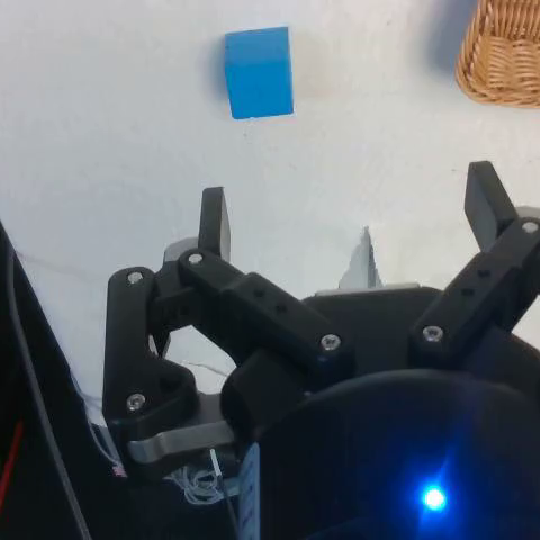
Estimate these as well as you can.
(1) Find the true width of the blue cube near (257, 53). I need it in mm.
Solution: My estimate is 49 millimeters.
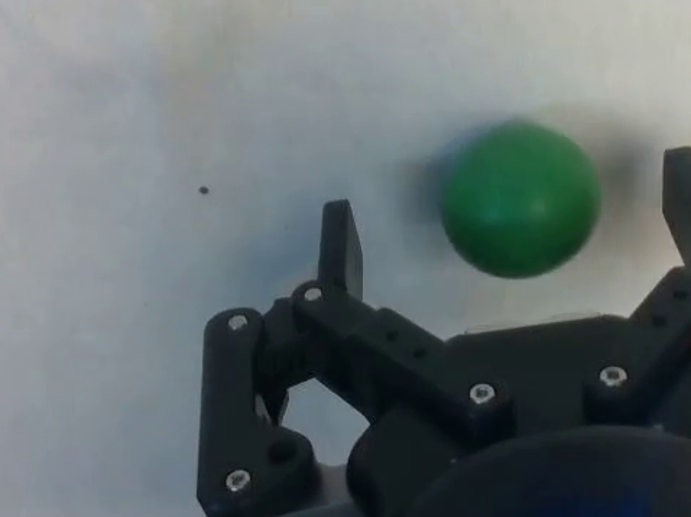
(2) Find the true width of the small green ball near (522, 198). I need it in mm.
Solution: My estimate is 41 millimeters.
